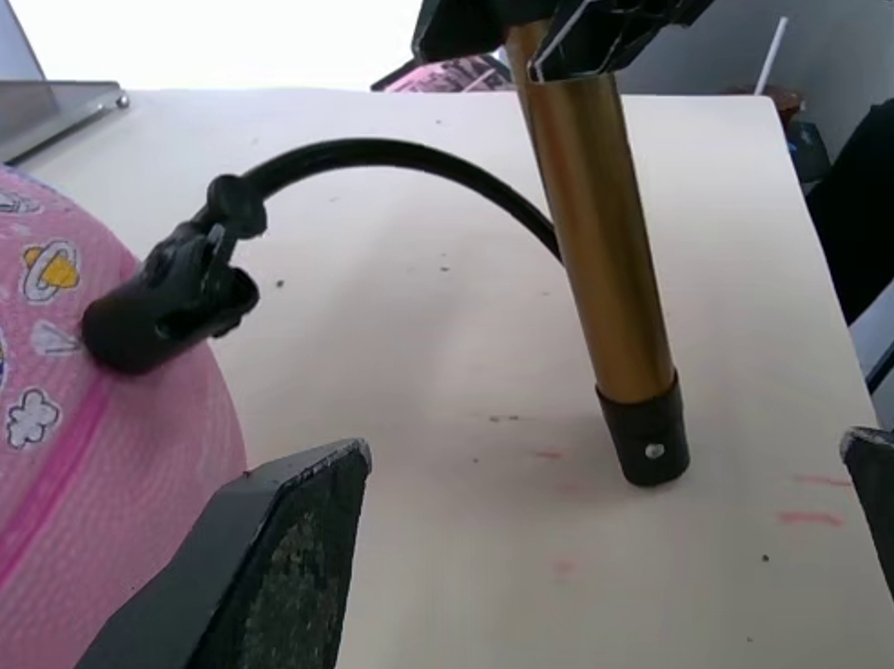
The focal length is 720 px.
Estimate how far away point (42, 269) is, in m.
0.125
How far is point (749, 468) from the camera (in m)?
0.271
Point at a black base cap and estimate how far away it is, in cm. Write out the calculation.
Position in the image: (646, 430)
Opposite edges: (614, 442), (685, 427)
Span in pixels = √((685 − 614)² + (442 − 427)²) = 73 px
True span ≈ 2.6 cm
Depth = focal length × true span / span in pixels = 720 × 2.6 / 73 = 25.6 cm
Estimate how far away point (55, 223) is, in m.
0.139
